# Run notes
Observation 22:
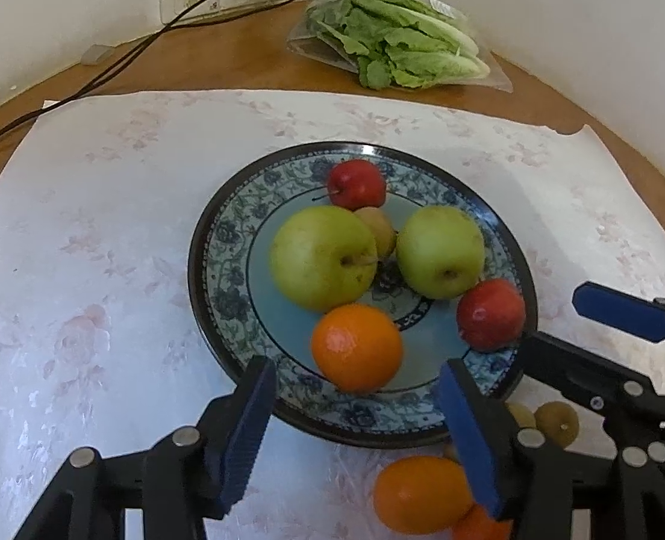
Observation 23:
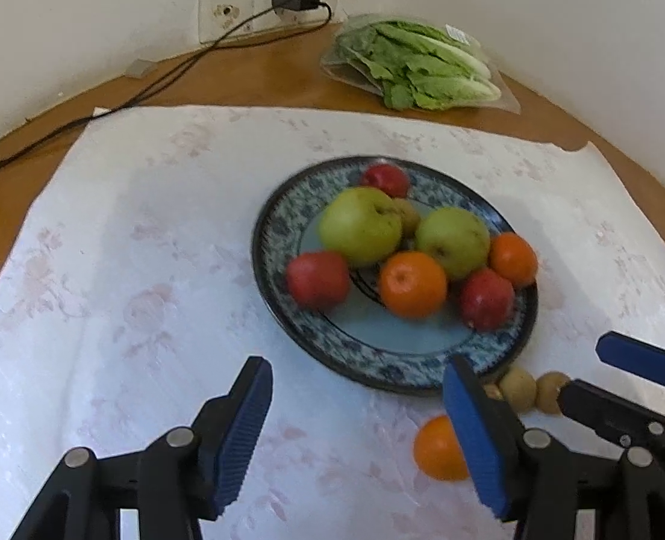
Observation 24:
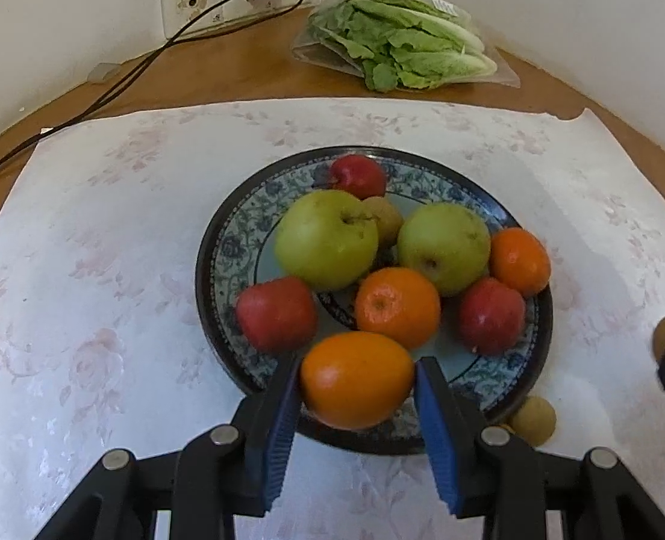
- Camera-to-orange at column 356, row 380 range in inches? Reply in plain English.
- Measured from the camera, the orange at column 356, row 380 is 4.0 in away.
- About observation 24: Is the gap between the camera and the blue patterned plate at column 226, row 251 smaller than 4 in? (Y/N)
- N.
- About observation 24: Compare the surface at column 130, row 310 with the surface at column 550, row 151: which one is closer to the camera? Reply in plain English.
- In the comparison between the surface at column 130, row 310 and the surface at column 550, row 151, the closer to the camera is the surface at column 130, row 310.
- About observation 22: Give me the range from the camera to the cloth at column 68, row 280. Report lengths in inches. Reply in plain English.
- Along the camera's viewing axis, the cloth at column 68, row 280 is 6.2 in out.
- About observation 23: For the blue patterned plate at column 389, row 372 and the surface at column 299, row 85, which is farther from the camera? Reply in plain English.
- Out of the blue patterned plate at column 389, row 372 and the surface at column 299, row 85, the one further from the camera is the surface at column 299, row 85.
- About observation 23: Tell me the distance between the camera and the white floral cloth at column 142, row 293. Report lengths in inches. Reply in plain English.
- The white floral cloth at column 142, row 293 sits 7.4 in from the camera.
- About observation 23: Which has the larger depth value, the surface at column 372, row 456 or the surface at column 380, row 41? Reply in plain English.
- Between the surface at column 380, row 41 and the surface at column 372, row 456, the one that lies farther from the camera is the surface at column 380, row 41.
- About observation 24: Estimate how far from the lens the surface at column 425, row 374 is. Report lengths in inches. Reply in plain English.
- The surface at column 425, row 374 sits 4.1 in from the camera.
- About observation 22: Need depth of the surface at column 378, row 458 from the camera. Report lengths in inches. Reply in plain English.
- The distance between the lens and the surface at column 378, row 458 is 5.4 in.
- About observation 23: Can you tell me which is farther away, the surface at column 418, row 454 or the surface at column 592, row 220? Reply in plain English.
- Measured from the camera, the farther of the surface at column 418, row 454 and the surface at column 592, row 220 is the surface at column 592, row 220.
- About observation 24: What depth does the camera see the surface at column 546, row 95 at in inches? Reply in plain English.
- The camera is separated from the surface at column 546, row 95 by 15.3 in.
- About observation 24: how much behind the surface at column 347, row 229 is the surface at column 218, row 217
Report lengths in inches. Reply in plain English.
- Subtracting the depth of the surface at column 347, row 229 from that of the surface at column 218, row 217 gives 1.2 in.
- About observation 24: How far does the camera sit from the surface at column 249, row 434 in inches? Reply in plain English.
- Measured from the camera, the surface at column 249, row 434 is 3.1 in away.
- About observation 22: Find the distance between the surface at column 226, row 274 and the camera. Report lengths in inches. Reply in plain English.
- The surface at column 226, row 274 is at a depth of 6.5 in.
